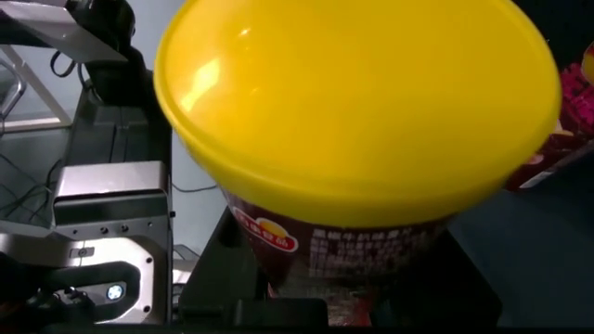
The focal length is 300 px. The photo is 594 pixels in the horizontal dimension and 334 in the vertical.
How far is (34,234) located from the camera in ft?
1.19

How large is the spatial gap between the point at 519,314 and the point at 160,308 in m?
0.37

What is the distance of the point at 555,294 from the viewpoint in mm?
274

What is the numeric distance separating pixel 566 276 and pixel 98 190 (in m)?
0.54

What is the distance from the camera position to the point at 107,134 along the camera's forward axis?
463 millimetres

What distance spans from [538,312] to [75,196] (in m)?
0.53

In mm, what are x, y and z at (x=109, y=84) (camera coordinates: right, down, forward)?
(-285, -124, 460)

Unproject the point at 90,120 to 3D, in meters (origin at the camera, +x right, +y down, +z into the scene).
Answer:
(-0.325, -0.072, 0.476)

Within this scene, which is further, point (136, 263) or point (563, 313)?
point (136, 263)

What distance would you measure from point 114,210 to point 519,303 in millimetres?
471

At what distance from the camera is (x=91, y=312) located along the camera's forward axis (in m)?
0.36

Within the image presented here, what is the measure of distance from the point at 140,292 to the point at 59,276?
95 millimetres

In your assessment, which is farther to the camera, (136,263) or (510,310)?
(136,263)

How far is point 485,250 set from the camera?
288 mm

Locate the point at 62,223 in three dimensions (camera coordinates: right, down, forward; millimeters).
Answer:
(-317, 78, 409)

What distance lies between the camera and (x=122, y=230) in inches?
16.09

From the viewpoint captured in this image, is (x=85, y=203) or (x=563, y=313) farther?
(x=85, y=203)

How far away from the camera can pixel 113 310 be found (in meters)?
0.36

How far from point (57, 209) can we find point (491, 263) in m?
0.52

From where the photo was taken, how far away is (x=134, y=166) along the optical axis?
1.435ft

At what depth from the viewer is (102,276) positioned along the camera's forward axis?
37.1 centimetres
